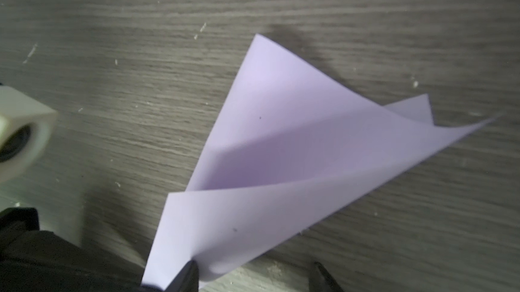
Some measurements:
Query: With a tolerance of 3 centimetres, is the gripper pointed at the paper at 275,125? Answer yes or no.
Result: no
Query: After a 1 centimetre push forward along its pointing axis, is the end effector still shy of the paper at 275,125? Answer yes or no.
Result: yes
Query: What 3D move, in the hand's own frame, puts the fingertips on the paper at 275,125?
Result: right 1.1 centimetres, then up 5.8 centimetres, then forward 2.7 centimetres
